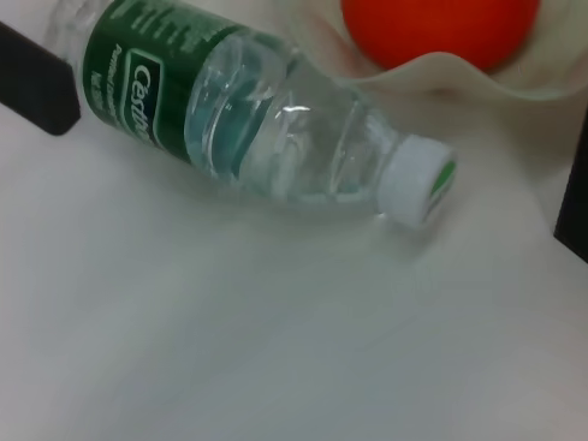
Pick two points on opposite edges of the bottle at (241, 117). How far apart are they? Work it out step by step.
Real size ~ 5.8 cm
Edges: (211, 175), (282, 40)
Size in pixels = sqrt((282 - 211)**2 + (175 - 40)**2) = 153 px
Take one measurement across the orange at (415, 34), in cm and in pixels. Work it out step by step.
Real size ~ 7.5 cm
Edges: (351, 34), (527, 34)
Size in pixels = 527 - 351 = 176 px
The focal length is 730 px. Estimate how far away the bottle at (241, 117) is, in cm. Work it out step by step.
Depth = focal length * real size / size in pixels = 730 * 5.8 / 153 = 27.7 cm
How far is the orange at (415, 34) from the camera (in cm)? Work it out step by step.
Depth = focal length * real size / size in pixels = 730 * 7.5 / 176 = 31.1 cm
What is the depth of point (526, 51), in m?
0.32
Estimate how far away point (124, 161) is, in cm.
33.9
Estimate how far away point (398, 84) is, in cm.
29.9
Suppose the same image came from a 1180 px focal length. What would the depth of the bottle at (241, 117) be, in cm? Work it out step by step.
Depth = focal length * real size / size in pixels = 1180 * 5.8 / 153 = 44.7 cm
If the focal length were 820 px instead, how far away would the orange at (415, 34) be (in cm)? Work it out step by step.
Depth = focal length * real size / size in pixels = 820 * 7.5 / 176 = 34.9 cm
